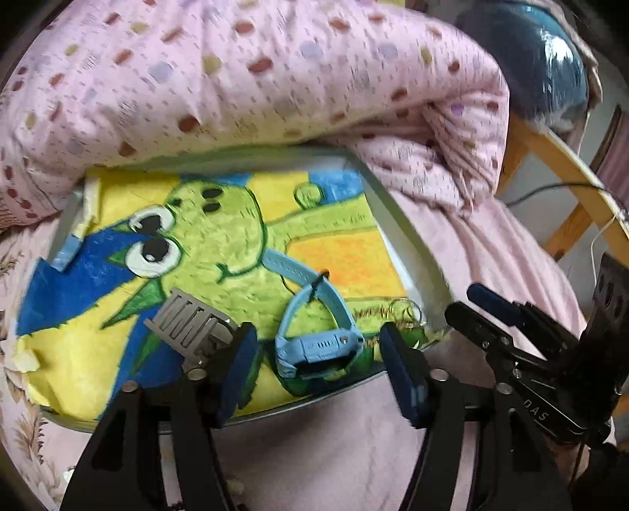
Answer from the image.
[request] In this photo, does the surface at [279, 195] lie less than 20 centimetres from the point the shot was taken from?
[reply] no
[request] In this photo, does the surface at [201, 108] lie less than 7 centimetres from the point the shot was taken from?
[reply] no
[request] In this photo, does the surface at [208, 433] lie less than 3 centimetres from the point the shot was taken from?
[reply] no
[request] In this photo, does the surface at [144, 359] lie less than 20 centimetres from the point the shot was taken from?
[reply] yes
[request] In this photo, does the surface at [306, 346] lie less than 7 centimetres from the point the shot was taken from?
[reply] no
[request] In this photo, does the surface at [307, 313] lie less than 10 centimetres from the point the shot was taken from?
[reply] no
